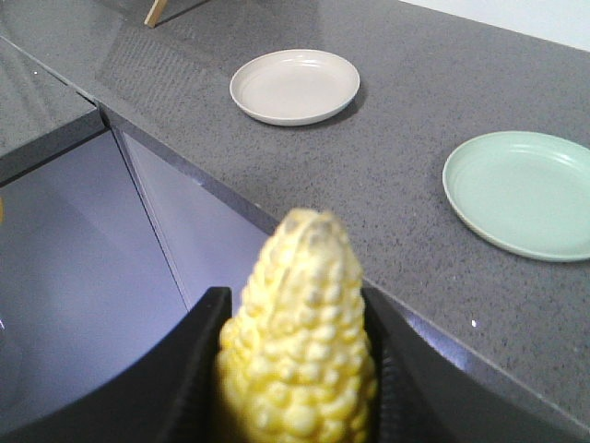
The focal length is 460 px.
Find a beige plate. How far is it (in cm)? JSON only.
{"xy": [295, 87], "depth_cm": 71.4}
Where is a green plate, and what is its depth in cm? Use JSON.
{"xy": [525, 195], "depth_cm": 52.0}
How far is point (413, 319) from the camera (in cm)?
44.0
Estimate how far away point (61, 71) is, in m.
0.812
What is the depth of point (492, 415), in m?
0.066
